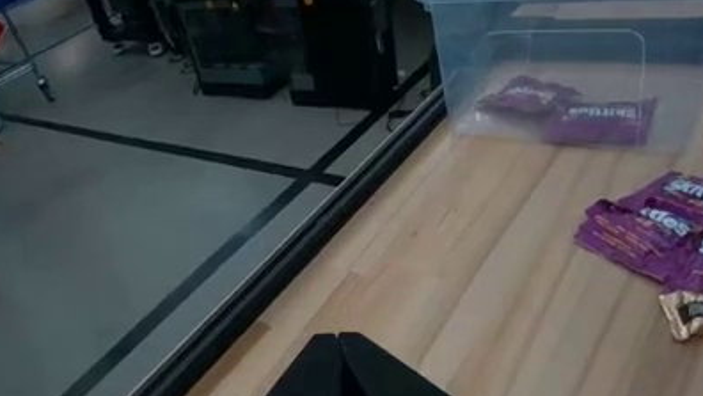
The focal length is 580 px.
To keep the part of the bin near x=584, y=13 in view, which half of the photo should you cover, the left or right?
left
In which direction, left or right, would the bin near x=584, y=13 travel across the frame if it were brought toward the middle?
left
